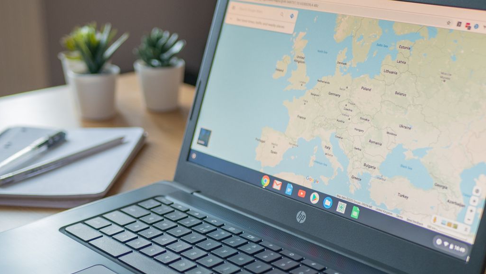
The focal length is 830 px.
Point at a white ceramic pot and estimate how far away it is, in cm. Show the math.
Pixel: (95, 93)
Endpoints: (94, 119), (95, 74)
Apparent span = √((95 - 94)² + (119 - 74)²) = 45 px
Actual span ≈ 5.6 cm
Depth = focal length · actual span / apparent span = 830 · 5.6 / 45 = 103.3 cm
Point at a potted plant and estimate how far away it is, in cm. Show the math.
Pixel: (96, 70)
Endpoints: (92, 23), (96, 118)
Apparent span = √((96 - 92)² + (118 - 23)²) = 95 px
Actual span ≈ 11.8 cm
Depth = focal length · actual span / apparent span = 830 · 11.8 / 95 = 103.1 cm
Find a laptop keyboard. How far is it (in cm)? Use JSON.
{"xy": [228, 265], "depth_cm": 66.6}
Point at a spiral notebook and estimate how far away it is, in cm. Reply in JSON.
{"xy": [46, 184], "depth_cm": 83.3}
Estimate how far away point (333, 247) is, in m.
0.695
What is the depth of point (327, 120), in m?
0.714
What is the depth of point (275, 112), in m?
0.747
